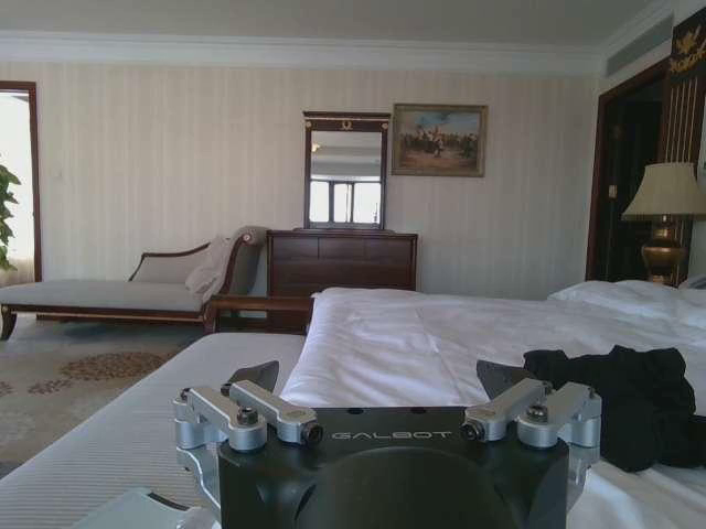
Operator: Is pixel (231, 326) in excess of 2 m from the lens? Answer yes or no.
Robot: yes
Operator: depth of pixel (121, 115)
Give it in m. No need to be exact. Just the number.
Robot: 3.7
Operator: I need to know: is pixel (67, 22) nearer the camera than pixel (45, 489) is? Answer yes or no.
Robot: no
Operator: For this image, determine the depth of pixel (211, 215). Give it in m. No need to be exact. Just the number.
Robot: 3.7
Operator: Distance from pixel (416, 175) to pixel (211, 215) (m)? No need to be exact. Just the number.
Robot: 1.8
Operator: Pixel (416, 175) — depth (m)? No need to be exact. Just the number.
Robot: 3.7
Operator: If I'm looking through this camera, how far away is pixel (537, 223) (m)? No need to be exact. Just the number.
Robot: 3.7
